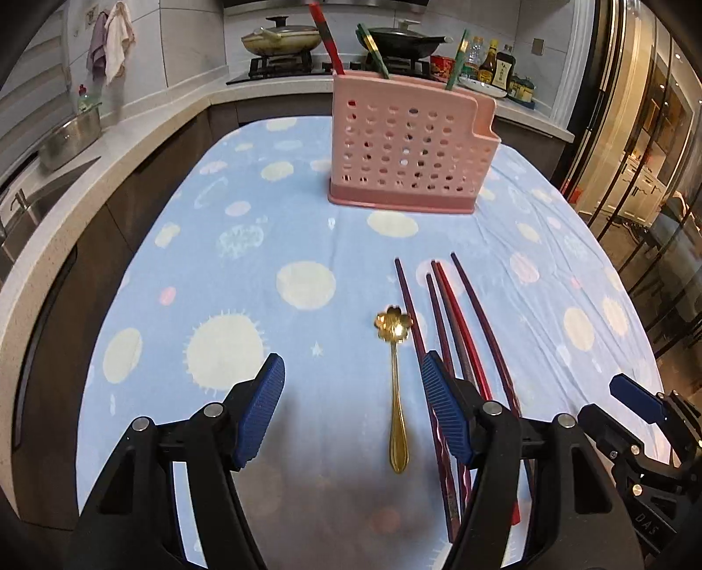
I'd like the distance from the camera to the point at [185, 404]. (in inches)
5.9 inches

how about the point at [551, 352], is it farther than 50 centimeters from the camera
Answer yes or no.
no

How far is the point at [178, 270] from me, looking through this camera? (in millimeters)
222 millimeters

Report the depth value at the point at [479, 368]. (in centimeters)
18.1 centimeters

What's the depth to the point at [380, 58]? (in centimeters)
20.7 centimeters

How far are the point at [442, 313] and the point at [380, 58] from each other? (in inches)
10.4 inches

